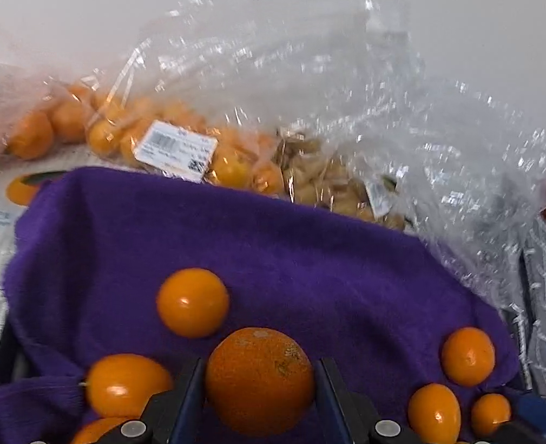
Prompt: What is the depth separation between the spot at x=85, y=261 and the spot at x=390, y=89, the farther of the two? Tell me briefly.
Response: It's 121 mm deeper.

Prompt: Roughly how much farther back than the spot at x=296, y=398 is the spot at x=404, y=183? Tell me briefly.
Response: 169 mm, approximately.

Prompt: Who's farther from the camera here, the spot at x=228, y=366 or the spot at x=289, y=247? Tell me briefly.
Response: The spot at x=289, y=247 sits farther back.

Prompt: What depth does the camera see the spot at x=320, y=108 at? Tell me briefly.
Response: Roughly 295 mm.

